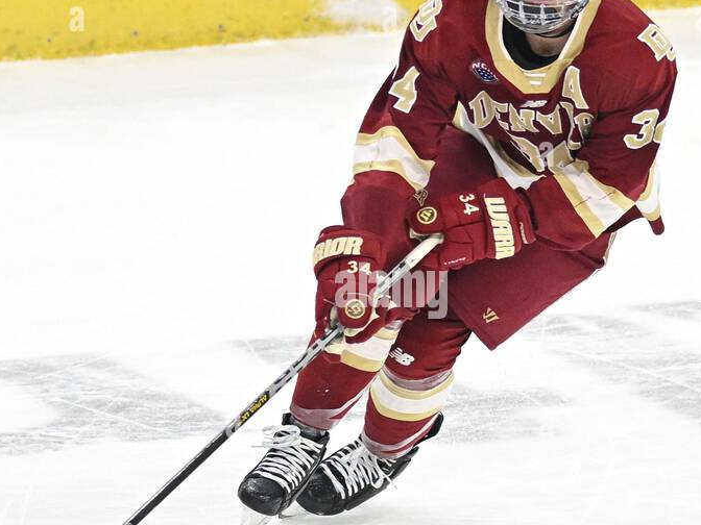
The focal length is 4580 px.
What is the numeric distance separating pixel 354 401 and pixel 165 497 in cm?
52

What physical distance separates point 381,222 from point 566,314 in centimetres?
289

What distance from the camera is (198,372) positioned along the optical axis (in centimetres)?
894

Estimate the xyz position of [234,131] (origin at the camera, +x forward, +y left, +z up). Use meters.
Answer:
(12.93, 0.33, 0.37)

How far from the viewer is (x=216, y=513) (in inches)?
287

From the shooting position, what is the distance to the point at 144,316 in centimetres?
970

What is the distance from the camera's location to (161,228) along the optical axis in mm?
11101

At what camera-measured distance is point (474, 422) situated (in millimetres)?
8284

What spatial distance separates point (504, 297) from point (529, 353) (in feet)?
6.64

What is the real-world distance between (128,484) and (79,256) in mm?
3079

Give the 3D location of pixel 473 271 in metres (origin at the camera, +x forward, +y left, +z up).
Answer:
(7.07, -0.19, -0.01)

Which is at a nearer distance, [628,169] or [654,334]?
[628,169]

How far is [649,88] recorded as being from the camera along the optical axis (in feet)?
22.1

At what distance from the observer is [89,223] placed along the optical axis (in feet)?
36.6

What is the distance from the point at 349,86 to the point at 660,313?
4.37 m

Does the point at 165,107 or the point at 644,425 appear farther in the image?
the point at 165,107

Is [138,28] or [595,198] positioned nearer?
[595,198]

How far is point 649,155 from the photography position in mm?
6836

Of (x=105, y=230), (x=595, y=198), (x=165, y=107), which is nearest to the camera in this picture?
(x=595, y=198)

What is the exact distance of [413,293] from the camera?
22.8 ft

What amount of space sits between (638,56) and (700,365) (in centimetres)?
226

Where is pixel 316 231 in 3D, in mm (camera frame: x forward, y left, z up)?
(10973, 81, 74)

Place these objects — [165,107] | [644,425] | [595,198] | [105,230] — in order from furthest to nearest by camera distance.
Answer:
[165,107], [105,230], [644,425], [595,198]
